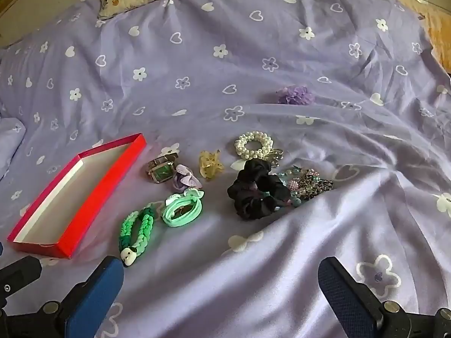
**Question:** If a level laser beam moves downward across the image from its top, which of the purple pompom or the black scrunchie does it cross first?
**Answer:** The purple pompom.

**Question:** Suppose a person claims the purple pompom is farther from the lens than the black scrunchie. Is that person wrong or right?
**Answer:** Right.

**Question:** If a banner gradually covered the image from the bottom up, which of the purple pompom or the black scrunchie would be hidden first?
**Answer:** The black scrunchie.

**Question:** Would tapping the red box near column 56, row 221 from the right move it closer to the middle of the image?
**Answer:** No.

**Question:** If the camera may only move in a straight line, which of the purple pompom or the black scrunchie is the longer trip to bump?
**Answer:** The purple pompom.

